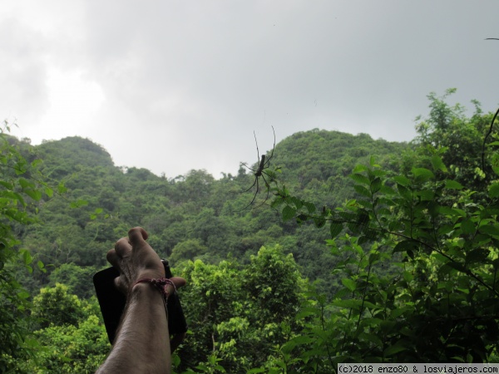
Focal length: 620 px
the bracelet at (160, 287) depth from viewpoint: 0.95 metres
the surface at (115, 256) camera distance: 1.06 metres
the surface at (410, 233)–the bracelet at (160, 287) distance: 0.52 metres
the surface at (326, 221) depth: 1.29 metres
distance from camera to the surface at (410, 233): 1.20 metres
true distance the surface at (326, 221) to the surface at (115, 256): 0.45 metres
